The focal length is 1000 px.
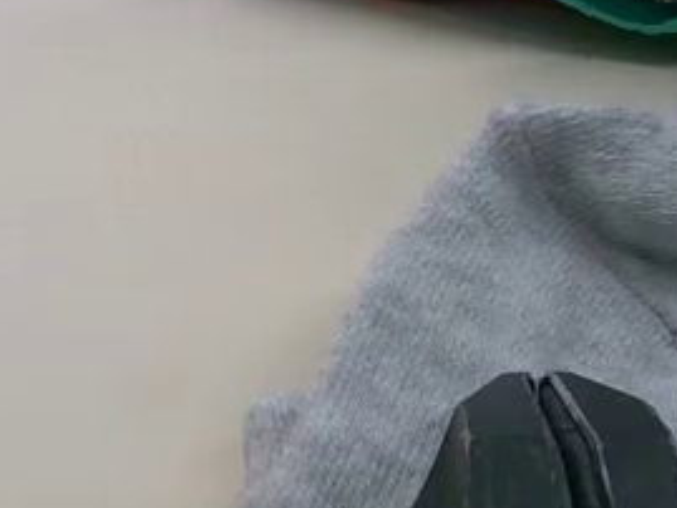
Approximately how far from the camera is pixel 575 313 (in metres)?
0.134

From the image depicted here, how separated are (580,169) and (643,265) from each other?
0.66 inches

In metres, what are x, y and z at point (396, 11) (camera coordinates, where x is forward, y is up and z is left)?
(0.286, 0.069, -0.017)

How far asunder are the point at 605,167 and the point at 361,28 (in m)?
0.147

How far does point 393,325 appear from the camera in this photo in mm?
120

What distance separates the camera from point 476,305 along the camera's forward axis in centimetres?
12.8

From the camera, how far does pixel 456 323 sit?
0.409 ft

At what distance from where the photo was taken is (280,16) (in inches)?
11.09

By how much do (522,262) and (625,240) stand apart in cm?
1.7

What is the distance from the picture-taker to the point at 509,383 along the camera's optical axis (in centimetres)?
8.5

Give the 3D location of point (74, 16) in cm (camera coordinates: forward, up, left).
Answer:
(28.2, 6.5, 7.2)

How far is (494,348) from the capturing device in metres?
0.124

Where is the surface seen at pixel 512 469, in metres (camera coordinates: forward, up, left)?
(0.071, -0.016, -0.013)

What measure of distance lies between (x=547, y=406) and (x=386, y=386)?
33mm

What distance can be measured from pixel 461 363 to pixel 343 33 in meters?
0.169

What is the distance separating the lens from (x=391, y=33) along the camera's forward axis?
0.273 m

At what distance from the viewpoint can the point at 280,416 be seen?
0.122m
